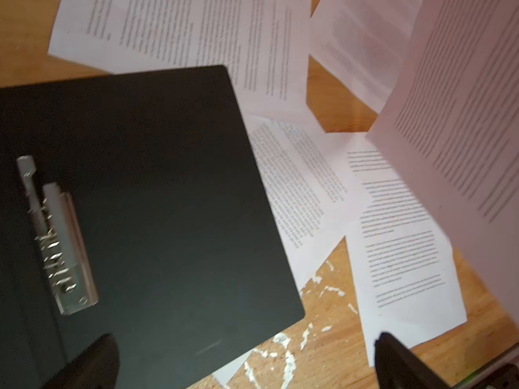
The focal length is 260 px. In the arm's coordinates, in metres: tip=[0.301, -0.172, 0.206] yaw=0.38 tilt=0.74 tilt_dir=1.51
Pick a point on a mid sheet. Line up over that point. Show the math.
Mid sheet: at (146, 21)
Spot straight below the gripper: (172, 288)
Error right in the picture ≈ -0.043 m
Error up in the picture ≈ 0.278 m
Picture right, in the arm's axes = (cos(yaw), sin(yaw)) = (cos(0.38), sin(0.38)) = (0.929, 0.371)
Picture up, in the arm's axes = (-sin(yaw), cos(yaw)) = (-0.371, 0.929)
Move = error right * picture right + error up * picture up = -0.043 * (0.929, 0.371) + 0.278 * (-0.371, 0.929) = (-0.143, 0.242) m
Target = tip + move = (0.301, -0.172) + (-0.143, 0.242) = (0.158, 0.070) m
Length of the move = sqrt((-0.143)^2 + 0.242^2) = 0.281 m
Lined up already (within 0.02 m)? 0.281 >= 0.02, so no
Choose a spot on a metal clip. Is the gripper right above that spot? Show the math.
Metal clip: at (68, 273)
Spot straight below the gripper: (172, 288)
Error right in the picture ≈ -0.093 m
Error up in the picture ≈ 0.017 m
Picture right, in the arm's axes = (cos(yaw), sin(yaw)) = (cos(0.38), sin(0.38)) = (0.929, 0.371)
Picture up, in the arm's axes = (-sin(yaw), cos(yaw)) = (-0.371, 0.929)
Move = error right * picture right + error up * picture up = -0.093 * (0.929, 0.371) + 0.017 * (-0.371, 0.929) = (-0.093, -0.019) m
Target = tip + move = (0.301, -0.172) + (-0.093, -0.019) = (0.208, -0.191) m
Length of the move = sqrt((-0.093)^2 + (-0.019)^2) = 0.095 m
Lined up (within 0.02 m)? 0.095 >= 0.02, so no
